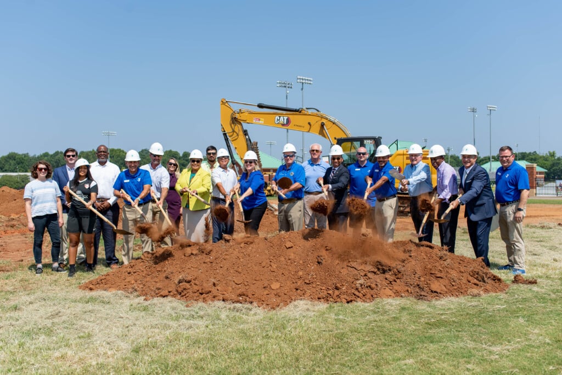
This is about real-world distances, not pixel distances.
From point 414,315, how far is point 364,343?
109 centimetres

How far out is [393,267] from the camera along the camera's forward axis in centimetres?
629

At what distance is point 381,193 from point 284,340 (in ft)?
14.0

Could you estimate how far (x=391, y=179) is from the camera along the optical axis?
26.1ft

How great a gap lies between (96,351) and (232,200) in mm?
4435

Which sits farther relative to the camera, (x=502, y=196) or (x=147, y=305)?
(x=502, y=196)

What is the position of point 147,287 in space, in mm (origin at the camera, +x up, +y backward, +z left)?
(-1375, -6379, 1832)

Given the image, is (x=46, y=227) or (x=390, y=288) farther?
(x=46, y=227)

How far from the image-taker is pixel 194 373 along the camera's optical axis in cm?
372

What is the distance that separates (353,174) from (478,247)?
2390 millimetres

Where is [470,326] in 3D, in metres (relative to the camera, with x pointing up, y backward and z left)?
(-1.41, -4.68, -1.91)

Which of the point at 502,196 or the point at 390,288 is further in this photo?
the point at 502,196

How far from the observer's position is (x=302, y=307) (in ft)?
17.9

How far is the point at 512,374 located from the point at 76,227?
263 inches

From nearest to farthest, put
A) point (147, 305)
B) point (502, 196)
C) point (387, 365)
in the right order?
point (387, 365)
point (147, 305)
point (502, 196)

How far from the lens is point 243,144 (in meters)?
20.0

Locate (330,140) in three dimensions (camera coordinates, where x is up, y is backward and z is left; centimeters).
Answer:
(185, -1839, -197)

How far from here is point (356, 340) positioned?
4.36 meters

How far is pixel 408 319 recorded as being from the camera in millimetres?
4977

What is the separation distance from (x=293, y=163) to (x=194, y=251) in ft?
7.57

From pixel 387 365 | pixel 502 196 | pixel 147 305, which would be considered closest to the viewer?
pixel 387 365

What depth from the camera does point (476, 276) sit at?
21.0 feet

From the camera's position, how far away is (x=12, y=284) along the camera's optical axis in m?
7.01
